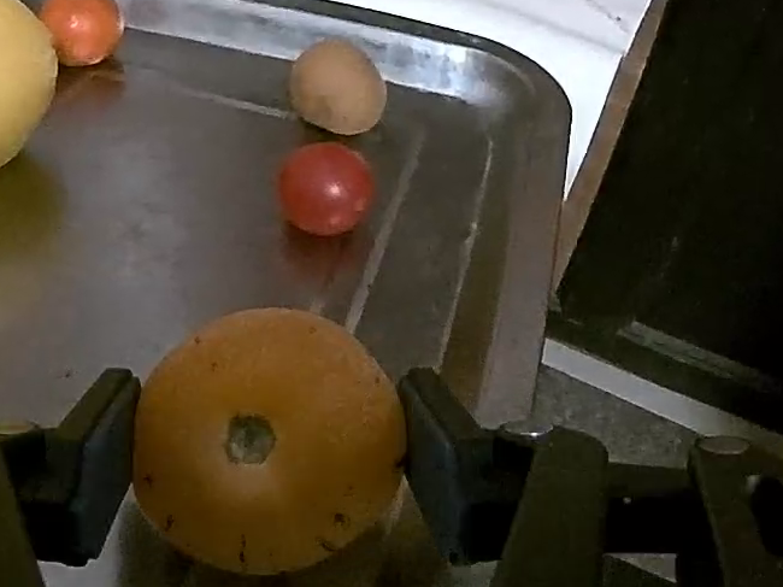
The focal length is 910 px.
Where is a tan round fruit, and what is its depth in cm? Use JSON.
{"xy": [269, 439], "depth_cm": 13.0}
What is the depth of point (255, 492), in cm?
12.6
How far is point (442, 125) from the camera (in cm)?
28.4
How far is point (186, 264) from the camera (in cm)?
22.8
